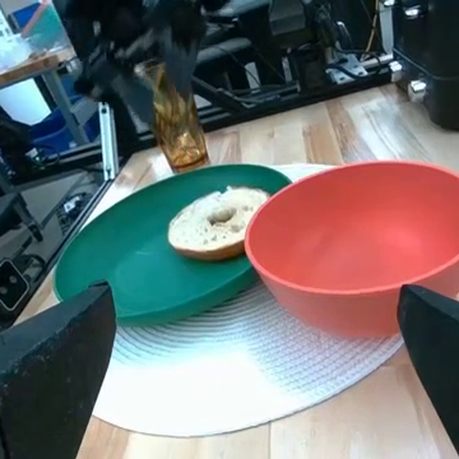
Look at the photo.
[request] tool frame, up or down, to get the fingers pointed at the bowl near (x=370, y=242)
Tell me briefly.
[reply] Shift down.
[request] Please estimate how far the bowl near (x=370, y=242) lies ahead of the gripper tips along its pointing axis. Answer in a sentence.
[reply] The forward distance from the fingertips along the tool axis to the bowl near (x=370, y=242) is 20.9 centimetres.
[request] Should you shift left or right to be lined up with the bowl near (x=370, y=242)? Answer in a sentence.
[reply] Relative to my fingers, the bowl near (x=370, y=242) is on my right.
